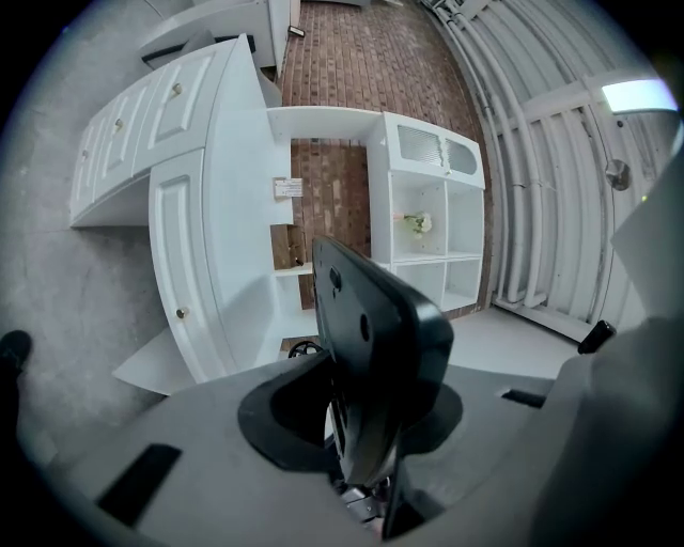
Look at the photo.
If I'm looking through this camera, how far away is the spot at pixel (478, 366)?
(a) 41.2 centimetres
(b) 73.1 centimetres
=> b
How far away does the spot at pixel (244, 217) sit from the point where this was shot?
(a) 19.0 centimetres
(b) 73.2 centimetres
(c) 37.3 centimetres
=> c
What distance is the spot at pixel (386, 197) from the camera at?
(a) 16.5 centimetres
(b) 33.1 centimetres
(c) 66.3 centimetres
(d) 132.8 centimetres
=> c
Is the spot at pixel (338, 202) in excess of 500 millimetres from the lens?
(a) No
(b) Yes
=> b
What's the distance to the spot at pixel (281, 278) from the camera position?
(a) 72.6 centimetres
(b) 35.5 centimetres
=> a
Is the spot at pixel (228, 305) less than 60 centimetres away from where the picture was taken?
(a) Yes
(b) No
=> a
